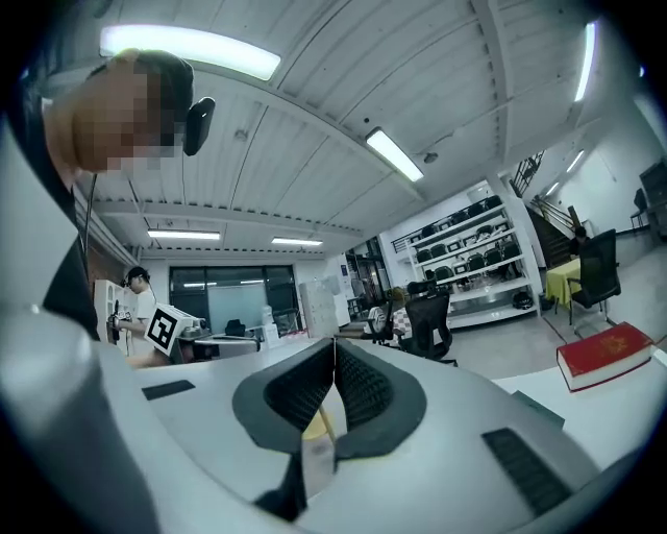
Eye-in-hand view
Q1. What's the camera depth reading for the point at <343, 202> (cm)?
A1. The distance between the lens and the point at <343, 202> is 306 cm.

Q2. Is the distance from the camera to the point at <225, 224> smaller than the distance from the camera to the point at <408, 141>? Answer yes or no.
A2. no

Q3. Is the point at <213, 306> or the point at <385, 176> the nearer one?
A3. The point at <213, 306> and the point at <385, 176> differ in depth, and the closer of them is the point at <385, 176>.

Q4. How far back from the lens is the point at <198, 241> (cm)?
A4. The point at <198, 241> lies at roughly 297 cm from the camera.

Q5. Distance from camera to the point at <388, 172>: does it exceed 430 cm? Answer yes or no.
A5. no

